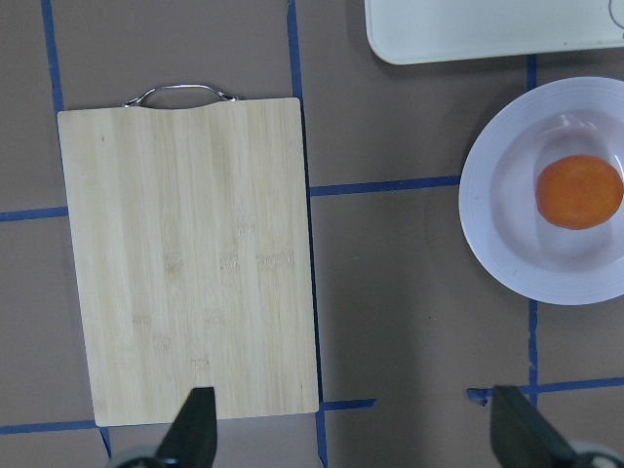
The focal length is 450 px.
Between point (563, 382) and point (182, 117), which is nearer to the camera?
point (182, 117)

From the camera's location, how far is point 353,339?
48.9cm

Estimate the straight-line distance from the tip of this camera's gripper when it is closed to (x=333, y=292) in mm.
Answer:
321

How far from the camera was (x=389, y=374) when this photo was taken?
0.495 m

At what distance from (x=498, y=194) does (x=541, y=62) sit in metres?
0.142

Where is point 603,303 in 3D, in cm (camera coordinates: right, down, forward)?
(31.6, 7.4, 49.5)

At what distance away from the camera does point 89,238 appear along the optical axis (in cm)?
45.4

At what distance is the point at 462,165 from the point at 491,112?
0.198ft

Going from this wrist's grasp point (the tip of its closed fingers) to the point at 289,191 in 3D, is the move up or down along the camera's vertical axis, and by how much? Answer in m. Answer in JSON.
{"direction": "up", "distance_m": 0.102}

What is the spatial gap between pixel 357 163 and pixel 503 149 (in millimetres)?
144

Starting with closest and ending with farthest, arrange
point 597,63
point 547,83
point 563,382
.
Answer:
point 547,83 → point 597,63 → point 563,382

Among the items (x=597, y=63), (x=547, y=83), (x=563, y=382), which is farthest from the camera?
(x=563, y=382)

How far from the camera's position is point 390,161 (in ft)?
1.530

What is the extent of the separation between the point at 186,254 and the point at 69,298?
13.6 centimetres

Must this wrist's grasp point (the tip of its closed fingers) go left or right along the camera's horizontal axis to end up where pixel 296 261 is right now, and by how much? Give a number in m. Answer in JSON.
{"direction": "left", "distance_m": 0.031}

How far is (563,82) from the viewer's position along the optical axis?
0.430 meters

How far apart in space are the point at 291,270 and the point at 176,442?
1.149ft

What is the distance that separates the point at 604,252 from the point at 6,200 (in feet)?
2.036

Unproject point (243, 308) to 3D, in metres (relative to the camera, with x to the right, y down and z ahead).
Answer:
(-0.074, 0.075, 0.467)

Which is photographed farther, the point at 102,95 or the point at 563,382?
the point at 563,382

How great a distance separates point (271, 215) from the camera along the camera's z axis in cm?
45.6

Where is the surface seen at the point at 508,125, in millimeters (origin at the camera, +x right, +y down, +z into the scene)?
(187, -107, 437)

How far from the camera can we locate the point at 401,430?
19.82 inches

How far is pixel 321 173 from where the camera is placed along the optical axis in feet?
1.526

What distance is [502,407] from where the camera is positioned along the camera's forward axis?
0.138m

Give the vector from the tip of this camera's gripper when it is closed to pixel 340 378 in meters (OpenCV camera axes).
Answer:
(0.016, 0.099, 0.333)

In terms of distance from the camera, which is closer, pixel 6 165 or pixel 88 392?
pixel 6 165
